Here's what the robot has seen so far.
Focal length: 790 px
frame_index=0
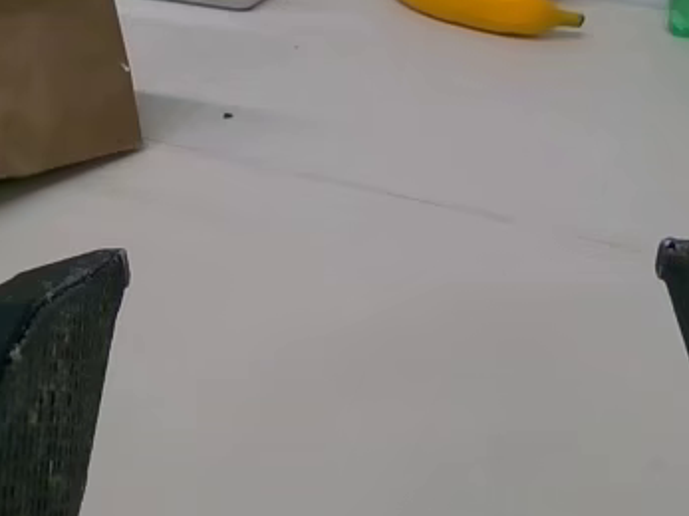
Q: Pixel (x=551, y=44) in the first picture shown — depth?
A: 56.6 centimeters.
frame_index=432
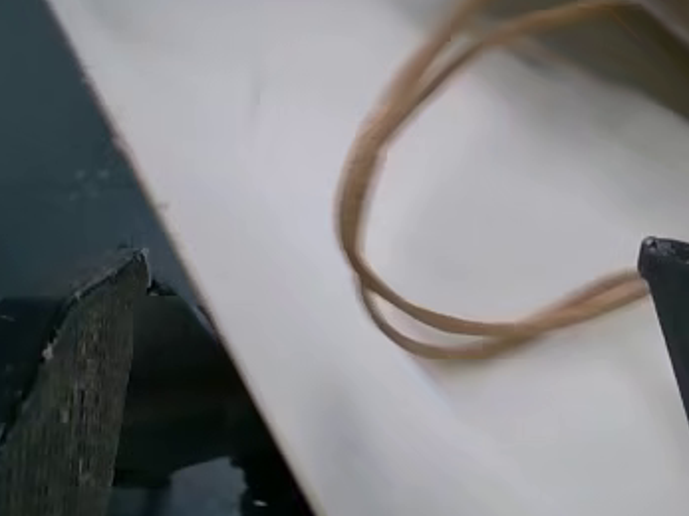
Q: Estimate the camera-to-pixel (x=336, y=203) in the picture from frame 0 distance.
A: 35.7 centimeters.
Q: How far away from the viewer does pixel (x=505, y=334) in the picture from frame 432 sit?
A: 19.8 centimeters.
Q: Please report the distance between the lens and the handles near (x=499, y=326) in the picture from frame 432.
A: 19.8 centimeters.
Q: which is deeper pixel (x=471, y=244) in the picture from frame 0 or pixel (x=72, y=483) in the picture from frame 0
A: Pixel (x=471, y=244) in the picture from frame 0.
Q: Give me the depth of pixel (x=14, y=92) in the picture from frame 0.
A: 32.7 centimeters.
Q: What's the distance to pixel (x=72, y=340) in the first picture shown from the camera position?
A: 8.4 centimeters.
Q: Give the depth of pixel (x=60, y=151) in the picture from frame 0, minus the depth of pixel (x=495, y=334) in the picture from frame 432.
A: 15.2 centimeters.
